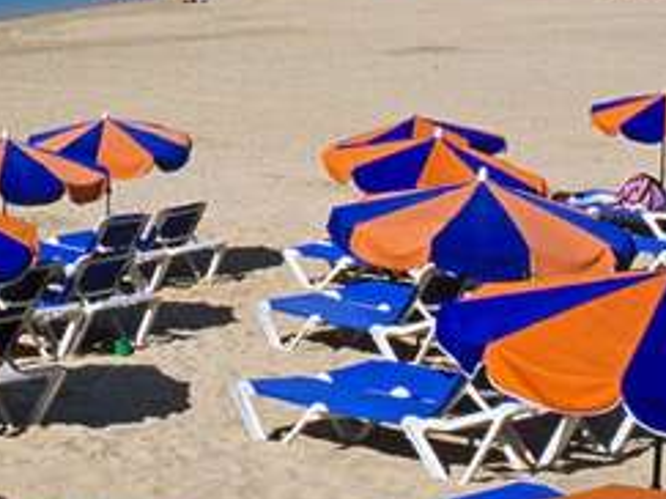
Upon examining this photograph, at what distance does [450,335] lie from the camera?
6.02m

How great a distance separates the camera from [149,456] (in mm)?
8094

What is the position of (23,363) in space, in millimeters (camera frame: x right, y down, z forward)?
(-1818, 675, 9570)

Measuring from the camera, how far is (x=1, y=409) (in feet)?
28.0

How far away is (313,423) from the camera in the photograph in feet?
28.3

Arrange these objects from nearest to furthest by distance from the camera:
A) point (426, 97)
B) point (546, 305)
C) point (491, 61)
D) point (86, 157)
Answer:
point (546, 305)
point (86, 157)
point (426, 97)
point (491, 61)

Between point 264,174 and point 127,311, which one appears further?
point 264,174

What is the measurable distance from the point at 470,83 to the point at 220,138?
268 inches

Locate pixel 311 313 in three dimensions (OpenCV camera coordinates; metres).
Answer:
(-0.14, 0.39, 10.03)

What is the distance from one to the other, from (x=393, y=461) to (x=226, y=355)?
2245 mm

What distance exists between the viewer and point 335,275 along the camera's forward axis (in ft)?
40.1

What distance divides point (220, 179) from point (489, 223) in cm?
877

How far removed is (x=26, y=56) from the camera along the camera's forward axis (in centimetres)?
3377

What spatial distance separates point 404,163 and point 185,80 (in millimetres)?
16972

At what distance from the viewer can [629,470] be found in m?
8.13

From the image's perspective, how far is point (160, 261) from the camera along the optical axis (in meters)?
11.4

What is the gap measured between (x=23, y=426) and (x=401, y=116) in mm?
13971

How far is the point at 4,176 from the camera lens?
10232mm

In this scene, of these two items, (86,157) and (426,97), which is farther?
(426,97)

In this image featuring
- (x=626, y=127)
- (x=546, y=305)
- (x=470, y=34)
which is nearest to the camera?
(x=546, y=305)

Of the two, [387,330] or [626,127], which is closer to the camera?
[387,330]

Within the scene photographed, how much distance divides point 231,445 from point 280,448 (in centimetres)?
25

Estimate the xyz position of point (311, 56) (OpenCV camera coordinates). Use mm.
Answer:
(-428, -3643, 31258)
